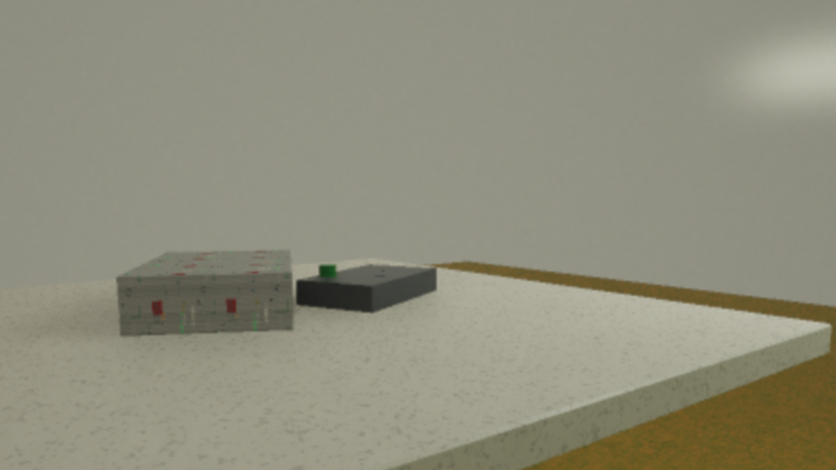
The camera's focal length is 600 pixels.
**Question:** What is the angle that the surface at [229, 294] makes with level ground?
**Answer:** 90 degrees

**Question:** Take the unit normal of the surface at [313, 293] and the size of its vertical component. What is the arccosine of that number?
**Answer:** 90 degrees

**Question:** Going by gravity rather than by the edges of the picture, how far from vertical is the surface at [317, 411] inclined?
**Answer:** 90 degrees

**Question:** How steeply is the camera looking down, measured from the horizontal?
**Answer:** 4 degrees

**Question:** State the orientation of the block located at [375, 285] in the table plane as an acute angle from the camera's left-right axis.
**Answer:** 65 degrees

